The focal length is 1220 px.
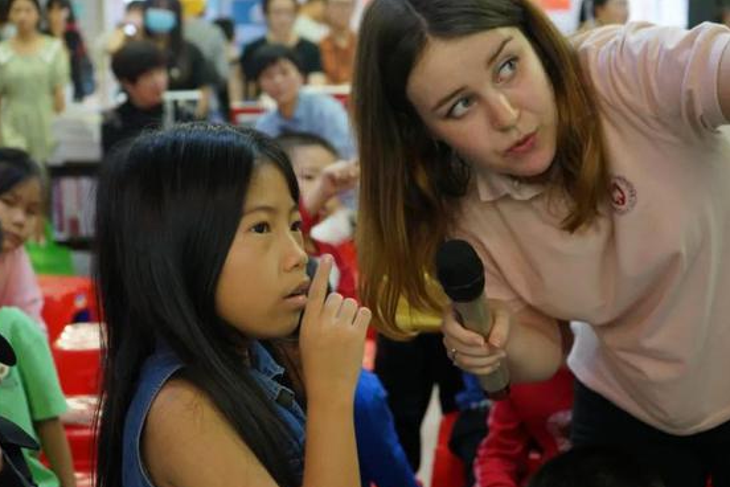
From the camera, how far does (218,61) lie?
6.77 m

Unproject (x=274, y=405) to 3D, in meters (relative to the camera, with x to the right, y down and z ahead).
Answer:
(-0.10, 0.18, 1.34)

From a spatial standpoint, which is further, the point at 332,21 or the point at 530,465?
the point at 332,21

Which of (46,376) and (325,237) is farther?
(325,237)

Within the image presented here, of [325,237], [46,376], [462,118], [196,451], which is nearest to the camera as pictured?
[196,451]

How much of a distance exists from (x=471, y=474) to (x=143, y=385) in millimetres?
1383

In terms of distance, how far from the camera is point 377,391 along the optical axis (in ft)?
7.11

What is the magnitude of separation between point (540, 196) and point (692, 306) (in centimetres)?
25

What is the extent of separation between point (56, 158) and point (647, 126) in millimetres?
5824

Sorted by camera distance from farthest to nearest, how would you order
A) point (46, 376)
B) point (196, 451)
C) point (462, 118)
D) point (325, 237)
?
point (325, 237)
point (46, 376)
point (462, 118)
point (196, 451)

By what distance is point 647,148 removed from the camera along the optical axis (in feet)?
5.15

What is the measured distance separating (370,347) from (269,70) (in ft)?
5.20

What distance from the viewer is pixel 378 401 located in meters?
2.15

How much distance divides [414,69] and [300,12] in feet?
22.2

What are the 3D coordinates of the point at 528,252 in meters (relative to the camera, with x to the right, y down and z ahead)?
(0.22, 0.01, 1.67)

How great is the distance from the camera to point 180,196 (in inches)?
51.1

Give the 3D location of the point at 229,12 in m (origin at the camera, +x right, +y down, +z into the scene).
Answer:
(-1.67, -2.85, 15.05)

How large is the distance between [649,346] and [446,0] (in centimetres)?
53

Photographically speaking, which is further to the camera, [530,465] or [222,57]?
[222,57]

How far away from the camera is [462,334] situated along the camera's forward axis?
1533 mm

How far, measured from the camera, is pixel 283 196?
1.33 meters

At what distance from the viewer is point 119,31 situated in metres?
7.04

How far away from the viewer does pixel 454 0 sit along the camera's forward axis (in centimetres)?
152
